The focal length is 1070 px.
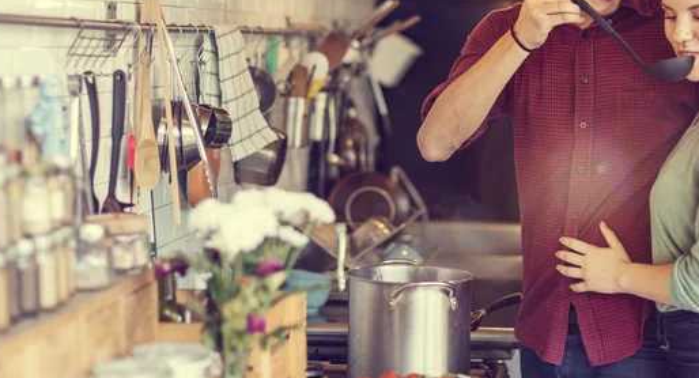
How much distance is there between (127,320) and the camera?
1.59 metres

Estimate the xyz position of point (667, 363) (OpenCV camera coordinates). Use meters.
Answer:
(0.63, 0.34, 2.10)

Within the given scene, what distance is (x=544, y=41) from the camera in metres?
2.14

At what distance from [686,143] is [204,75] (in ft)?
4.33

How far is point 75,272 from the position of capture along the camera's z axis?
1486 mm

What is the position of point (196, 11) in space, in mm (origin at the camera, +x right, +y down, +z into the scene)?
(-404, -469, 2828)

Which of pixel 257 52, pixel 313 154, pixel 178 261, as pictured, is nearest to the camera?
pixel 178 261

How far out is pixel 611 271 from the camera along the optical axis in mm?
2024

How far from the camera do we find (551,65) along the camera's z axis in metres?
2.24

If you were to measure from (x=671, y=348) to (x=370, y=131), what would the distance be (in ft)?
10.4

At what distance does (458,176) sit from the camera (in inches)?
201

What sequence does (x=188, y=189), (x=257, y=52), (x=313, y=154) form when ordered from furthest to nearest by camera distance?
(x=313, y=154) > (x=257, y=52) > (x=188, y=189)

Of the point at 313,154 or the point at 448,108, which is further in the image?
the point at 313,154

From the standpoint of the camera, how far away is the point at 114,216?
1.65 m

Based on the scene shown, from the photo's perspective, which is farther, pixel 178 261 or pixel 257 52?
pixel 257 52

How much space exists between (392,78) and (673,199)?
3225 mm

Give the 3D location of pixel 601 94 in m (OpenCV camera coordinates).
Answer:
(0.52, -0.19, 2.18)

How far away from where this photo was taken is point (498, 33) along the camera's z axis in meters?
2.30

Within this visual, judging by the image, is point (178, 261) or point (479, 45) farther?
point (479, 45)

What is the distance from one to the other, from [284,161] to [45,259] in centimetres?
211

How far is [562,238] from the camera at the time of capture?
2101 mm

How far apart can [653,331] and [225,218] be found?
1.04 m

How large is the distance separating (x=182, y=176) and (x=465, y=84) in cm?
82
